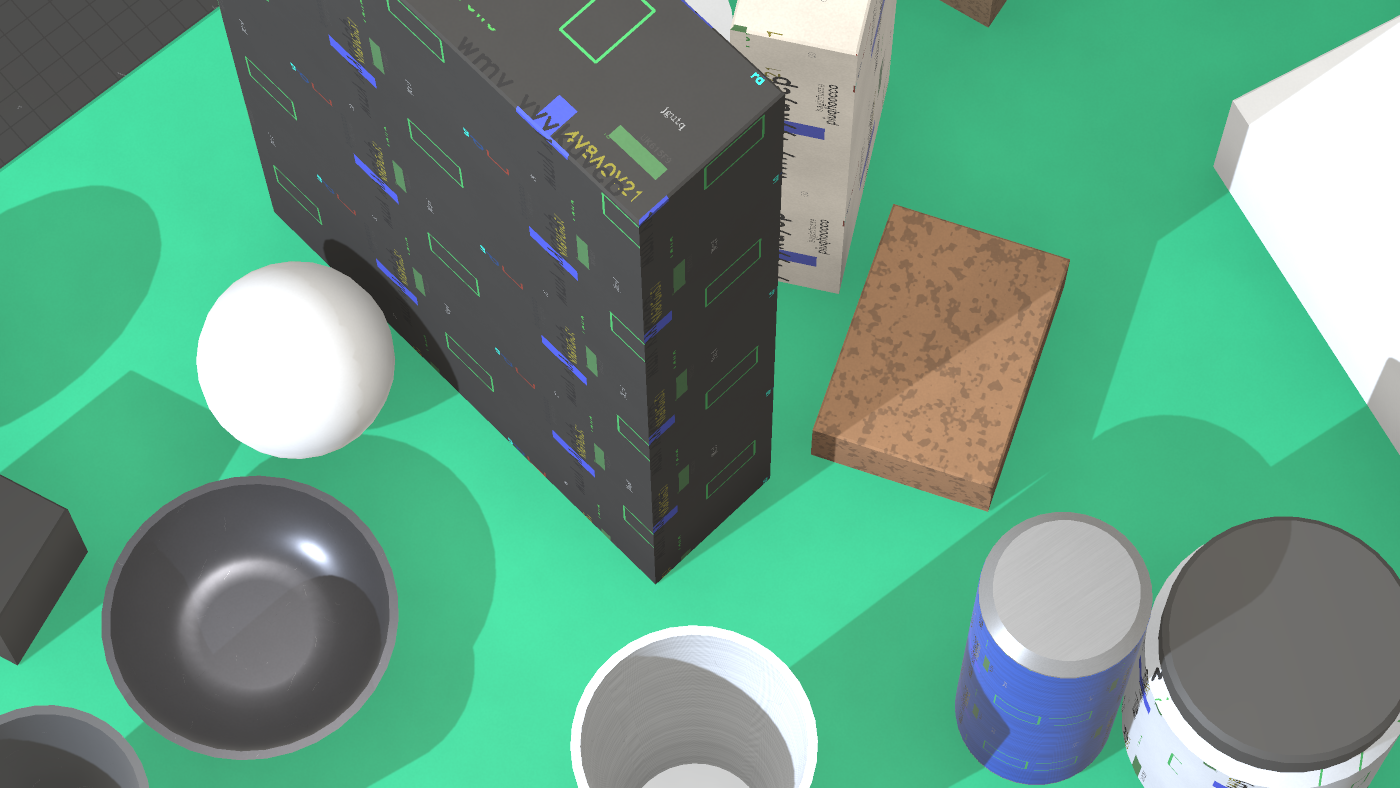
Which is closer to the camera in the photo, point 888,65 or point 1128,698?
point 1128,698

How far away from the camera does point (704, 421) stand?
48.30 inches

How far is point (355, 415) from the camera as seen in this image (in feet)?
4.29

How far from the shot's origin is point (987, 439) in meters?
1.32

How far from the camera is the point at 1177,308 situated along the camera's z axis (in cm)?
136.5

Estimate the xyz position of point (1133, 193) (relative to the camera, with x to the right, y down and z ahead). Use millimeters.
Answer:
(153, -71, 1381)

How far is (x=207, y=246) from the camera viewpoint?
1375 millimetres

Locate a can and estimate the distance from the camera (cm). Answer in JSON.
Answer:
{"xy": [1051, 646], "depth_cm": 118.2}

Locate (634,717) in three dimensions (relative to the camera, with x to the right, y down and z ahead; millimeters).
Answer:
(-21, 103, 1248)

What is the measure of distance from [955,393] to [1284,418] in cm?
11.8

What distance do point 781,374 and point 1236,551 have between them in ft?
0.65

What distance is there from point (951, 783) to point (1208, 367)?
175 mm

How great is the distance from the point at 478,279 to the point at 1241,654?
0.26m

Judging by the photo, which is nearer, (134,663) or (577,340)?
(577,340)

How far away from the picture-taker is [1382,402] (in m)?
1.34

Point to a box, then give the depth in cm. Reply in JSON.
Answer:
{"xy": [821, 118], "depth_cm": 123.4}

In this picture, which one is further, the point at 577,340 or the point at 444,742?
the point at 444,742

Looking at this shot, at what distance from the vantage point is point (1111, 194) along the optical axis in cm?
138.0

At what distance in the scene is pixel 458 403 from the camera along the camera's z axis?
135.4 centimetres
